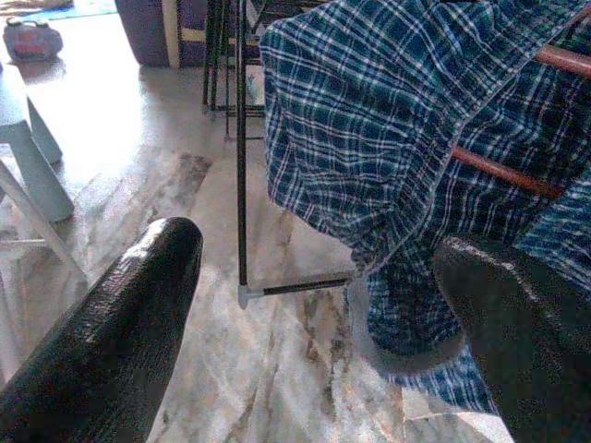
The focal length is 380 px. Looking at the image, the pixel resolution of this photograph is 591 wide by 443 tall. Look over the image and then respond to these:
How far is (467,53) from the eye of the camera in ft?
0.640

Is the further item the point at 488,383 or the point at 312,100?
the point at 312,100

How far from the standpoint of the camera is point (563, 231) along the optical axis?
0.195m

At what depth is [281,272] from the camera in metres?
0.947

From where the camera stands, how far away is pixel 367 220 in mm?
279

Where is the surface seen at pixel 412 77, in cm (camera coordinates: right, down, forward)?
(6.4, -8.2, 21.4)

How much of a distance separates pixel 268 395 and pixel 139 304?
2.474 feet

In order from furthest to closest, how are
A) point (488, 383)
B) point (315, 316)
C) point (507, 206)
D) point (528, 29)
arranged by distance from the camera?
point (315, 316) > point (507, 206) > point (528, 29) > point (488, 383)

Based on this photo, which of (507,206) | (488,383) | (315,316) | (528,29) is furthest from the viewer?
(315,316)

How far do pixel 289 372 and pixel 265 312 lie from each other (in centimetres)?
14.5

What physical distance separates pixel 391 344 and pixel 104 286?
0.262m

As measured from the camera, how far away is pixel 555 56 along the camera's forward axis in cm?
17.8

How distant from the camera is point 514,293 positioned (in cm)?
7.2

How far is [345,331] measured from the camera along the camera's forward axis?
0.865 m

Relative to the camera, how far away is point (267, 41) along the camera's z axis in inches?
10.44

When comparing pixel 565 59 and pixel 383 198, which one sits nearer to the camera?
pixel 565 59

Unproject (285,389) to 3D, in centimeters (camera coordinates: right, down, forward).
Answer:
(-2.8, 33.8, 75.6)

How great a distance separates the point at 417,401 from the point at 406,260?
25.09 inches

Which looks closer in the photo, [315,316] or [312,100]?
[312,100]

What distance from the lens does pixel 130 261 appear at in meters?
0.074

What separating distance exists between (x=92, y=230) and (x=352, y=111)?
0.891 meters

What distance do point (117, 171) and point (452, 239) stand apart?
45.36 inches

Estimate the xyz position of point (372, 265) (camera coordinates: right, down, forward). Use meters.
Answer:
(0.055, 0.033, 0.285)
